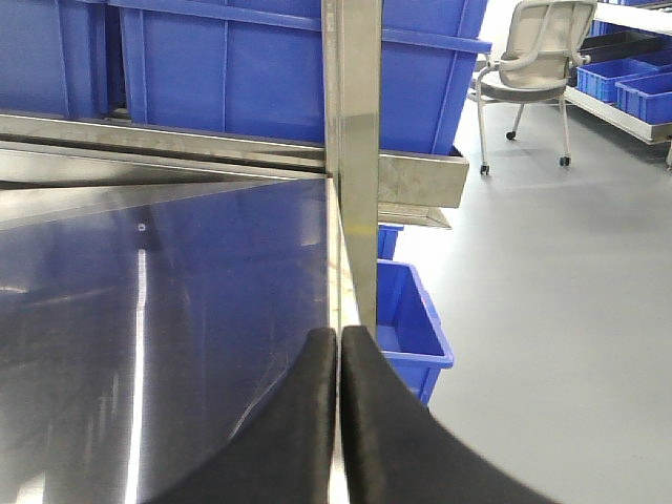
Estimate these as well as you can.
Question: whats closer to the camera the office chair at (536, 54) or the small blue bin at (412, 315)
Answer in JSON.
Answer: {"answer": "small blue bin"}

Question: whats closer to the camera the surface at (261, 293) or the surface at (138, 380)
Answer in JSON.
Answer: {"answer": "surface at (138, 380)"}

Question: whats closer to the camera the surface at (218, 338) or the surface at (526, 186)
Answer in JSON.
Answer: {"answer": "surface at (218, 338)"}

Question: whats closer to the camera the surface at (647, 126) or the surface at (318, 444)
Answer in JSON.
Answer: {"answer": "surface at (318, 444)"}

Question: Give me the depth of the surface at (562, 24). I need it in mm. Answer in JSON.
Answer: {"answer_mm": 2557}

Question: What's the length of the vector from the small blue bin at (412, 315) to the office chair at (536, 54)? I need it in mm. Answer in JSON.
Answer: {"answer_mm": 1968}

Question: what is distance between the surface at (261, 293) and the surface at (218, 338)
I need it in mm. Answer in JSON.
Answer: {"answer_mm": 61}

